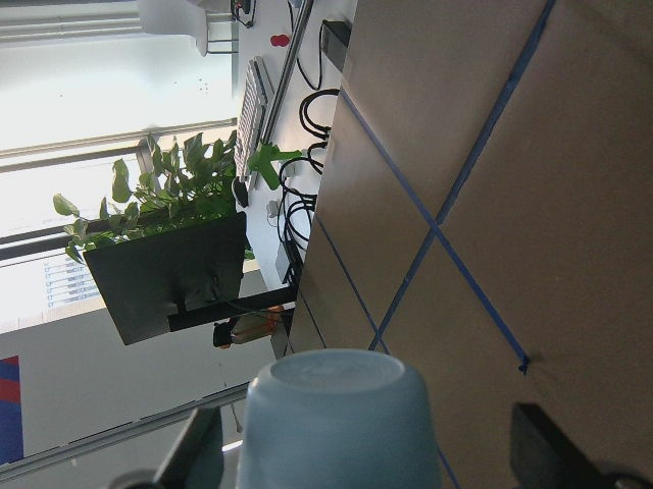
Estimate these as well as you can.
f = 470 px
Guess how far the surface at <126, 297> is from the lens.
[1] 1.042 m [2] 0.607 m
[1]
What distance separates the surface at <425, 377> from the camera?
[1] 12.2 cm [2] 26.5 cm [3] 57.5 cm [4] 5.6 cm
[3]
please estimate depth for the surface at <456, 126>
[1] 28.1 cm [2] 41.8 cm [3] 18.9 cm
[2]
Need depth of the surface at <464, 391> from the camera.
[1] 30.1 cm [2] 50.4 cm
[2]
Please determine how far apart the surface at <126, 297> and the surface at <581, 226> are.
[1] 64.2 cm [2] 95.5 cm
[2]
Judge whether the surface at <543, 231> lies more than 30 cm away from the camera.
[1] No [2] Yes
[2]
